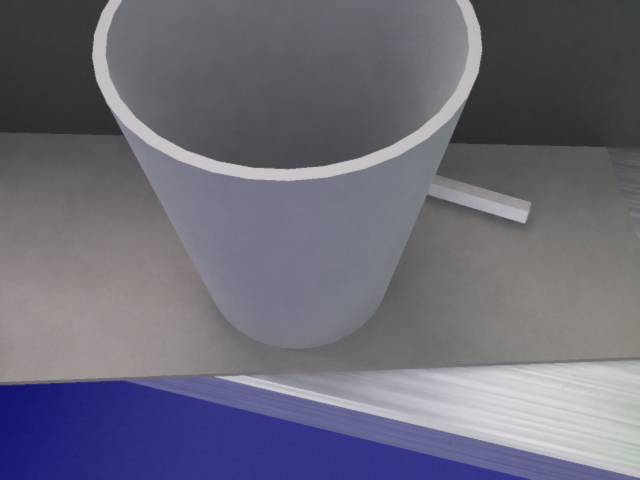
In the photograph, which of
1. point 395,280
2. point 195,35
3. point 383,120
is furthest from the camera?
point 395,280

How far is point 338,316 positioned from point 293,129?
0.068 meters

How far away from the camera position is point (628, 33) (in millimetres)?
246

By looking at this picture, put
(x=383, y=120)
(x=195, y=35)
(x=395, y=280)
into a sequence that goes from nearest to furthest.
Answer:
1. (x=195, y=35)
2. (x=383, y=120)
3. (x=395, y=280)

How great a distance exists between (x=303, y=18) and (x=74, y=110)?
112mm

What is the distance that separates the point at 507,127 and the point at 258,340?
0.417ft

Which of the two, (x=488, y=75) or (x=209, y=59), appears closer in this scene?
(x=209, y=59)

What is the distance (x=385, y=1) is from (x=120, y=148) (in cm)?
13.4

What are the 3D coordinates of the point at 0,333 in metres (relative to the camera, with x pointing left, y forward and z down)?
(0.106, 0.246, 0.031)

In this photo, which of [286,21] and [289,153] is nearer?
[286,21]

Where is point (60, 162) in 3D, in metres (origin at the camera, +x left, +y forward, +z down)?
(0.101, 0.288, -0.030)

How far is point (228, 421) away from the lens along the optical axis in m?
1.126

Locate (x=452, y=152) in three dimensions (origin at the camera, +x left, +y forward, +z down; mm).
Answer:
(-52, 291, -34)

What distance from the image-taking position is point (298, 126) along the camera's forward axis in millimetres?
250

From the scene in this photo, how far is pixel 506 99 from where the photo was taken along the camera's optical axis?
27.3 centimetres

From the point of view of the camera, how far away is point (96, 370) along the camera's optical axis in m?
0.238

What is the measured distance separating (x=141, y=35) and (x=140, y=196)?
0.315 feet

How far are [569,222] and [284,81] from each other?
11.8cm

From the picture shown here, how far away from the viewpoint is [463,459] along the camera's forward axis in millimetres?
247

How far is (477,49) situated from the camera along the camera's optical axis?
0.171 m

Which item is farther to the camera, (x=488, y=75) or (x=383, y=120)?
(x=488, y=75)

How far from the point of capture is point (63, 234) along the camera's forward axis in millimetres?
268

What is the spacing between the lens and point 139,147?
0.533 ft
